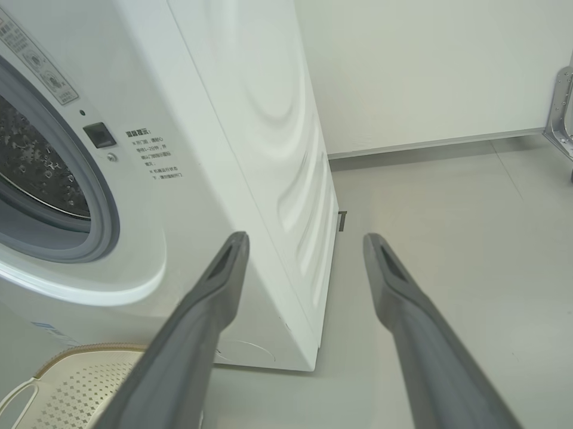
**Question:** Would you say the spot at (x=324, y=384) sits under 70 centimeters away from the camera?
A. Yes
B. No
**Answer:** A

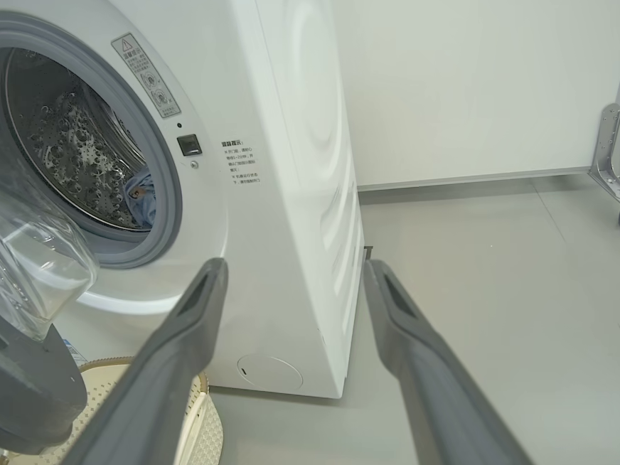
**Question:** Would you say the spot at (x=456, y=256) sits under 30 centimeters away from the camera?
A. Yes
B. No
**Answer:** B

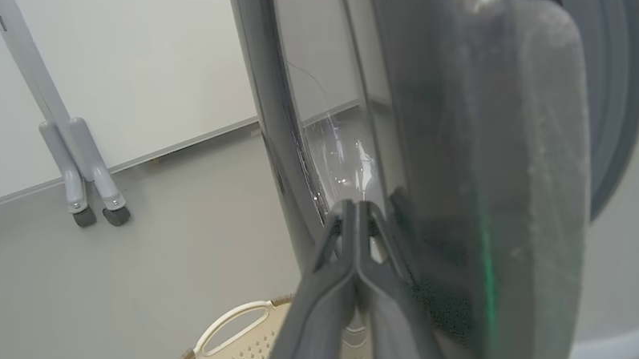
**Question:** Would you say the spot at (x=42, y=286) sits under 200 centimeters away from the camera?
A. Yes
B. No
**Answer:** A

